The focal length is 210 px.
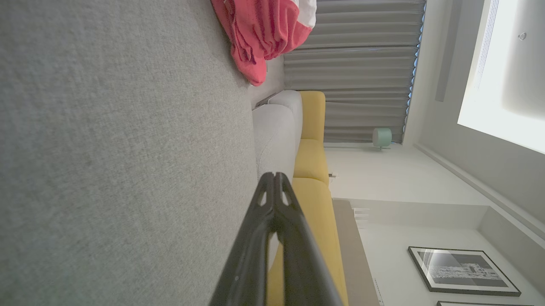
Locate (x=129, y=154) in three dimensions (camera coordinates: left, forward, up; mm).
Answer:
(87, 122, 5)

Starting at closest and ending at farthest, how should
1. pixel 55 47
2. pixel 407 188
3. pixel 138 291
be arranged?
pixel 55 47
pixel 138 291
pixel 407 188

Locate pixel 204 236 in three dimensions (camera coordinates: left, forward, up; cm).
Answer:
(6.9, 20.6, -7.3)

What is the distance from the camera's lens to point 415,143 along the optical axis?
11.411 ft

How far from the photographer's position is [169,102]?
0.155m

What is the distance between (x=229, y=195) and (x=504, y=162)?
2.745m

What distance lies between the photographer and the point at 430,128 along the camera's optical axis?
10.398ft

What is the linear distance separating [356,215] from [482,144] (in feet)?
5.363

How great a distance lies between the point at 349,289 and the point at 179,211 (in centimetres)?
129.0

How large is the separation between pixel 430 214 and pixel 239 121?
7.617ft

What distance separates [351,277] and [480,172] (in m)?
2.114

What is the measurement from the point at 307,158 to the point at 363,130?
2.036 meters

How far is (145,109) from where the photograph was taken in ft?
0.438

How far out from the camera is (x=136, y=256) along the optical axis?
0.129m

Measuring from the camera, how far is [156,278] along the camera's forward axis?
145 millimetres

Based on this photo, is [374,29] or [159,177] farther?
[374,29]

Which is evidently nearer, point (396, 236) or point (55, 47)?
point (55, 47)

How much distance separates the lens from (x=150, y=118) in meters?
0.137

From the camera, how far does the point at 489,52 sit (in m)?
1.856

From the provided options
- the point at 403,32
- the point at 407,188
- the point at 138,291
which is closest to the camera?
the point at 138,291

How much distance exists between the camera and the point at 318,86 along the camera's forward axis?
11.567 feet

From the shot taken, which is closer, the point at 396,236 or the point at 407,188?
the point at 396,236

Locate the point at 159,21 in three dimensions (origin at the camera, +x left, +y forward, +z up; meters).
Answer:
(0.081, 0.143, 0.101)
